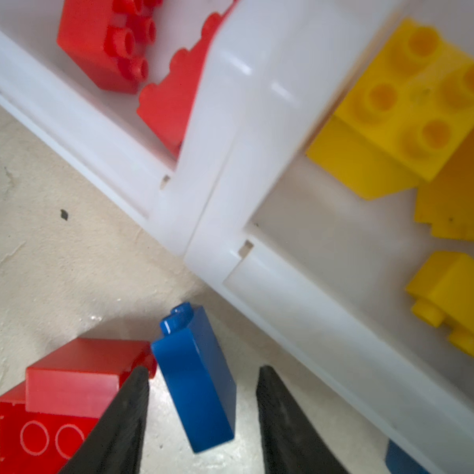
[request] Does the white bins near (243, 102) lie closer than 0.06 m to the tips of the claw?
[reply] No.
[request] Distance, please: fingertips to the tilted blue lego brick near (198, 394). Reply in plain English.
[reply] The tilted blue lego brick near (198, 394) sits 3 mm from the gripper's fingertips.
